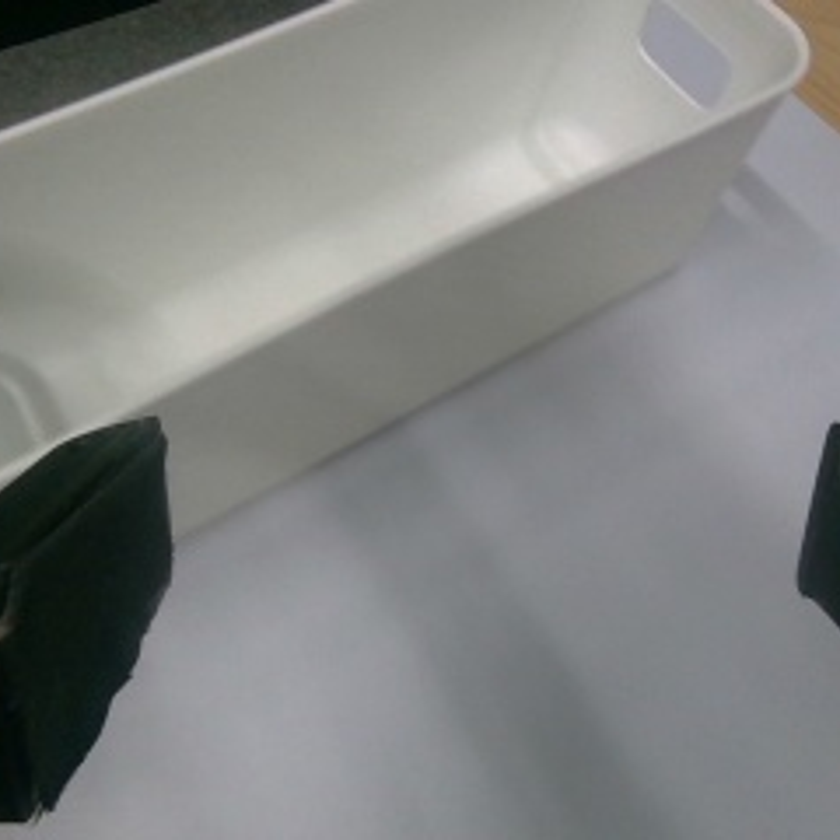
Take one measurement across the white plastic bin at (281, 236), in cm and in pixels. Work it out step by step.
Physical size ≈ 12.0 cm
Edge pixels: (222, 49), (370, 428)
Apparent size = √((370 − 222)² + (428 − 49)²) = 407 px
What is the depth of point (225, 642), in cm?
23.7
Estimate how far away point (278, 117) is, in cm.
24.7
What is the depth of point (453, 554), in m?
0.249
